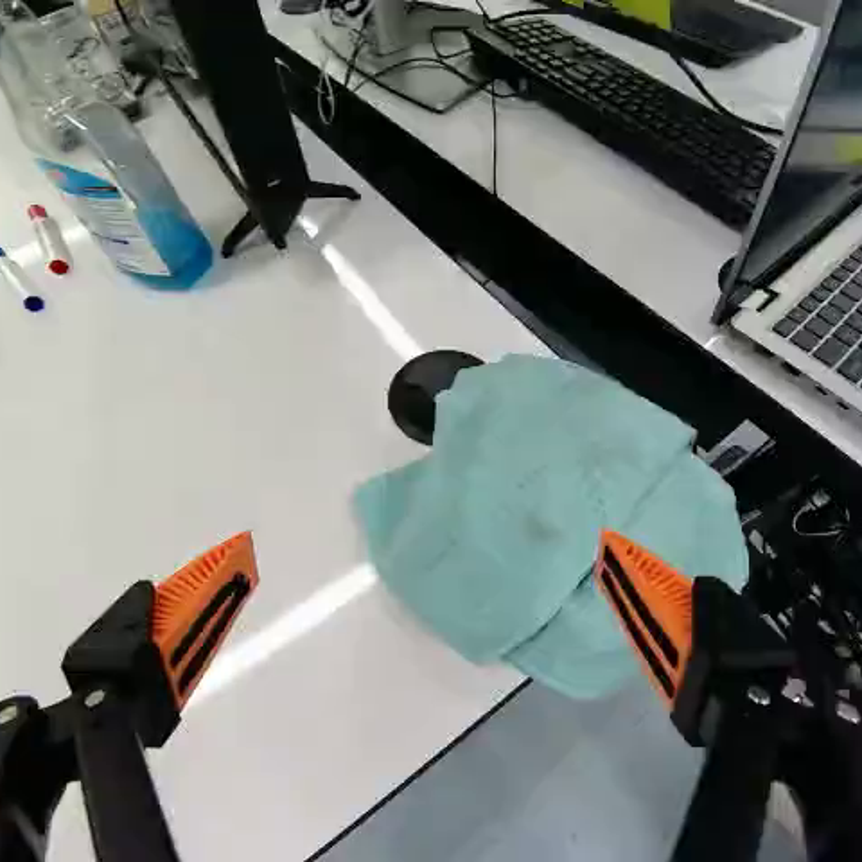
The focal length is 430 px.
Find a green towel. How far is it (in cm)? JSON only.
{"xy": [530, 494], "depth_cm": 24.1}
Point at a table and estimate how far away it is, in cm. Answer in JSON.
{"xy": [45, 487], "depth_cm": 32.3}
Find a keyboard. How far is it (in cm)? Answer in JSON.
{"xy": [638, 110], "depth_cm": 44.2}
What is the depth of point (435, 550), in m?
0.250
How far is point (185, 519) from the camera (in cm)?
30.5
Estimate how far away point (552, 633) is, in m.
0.227
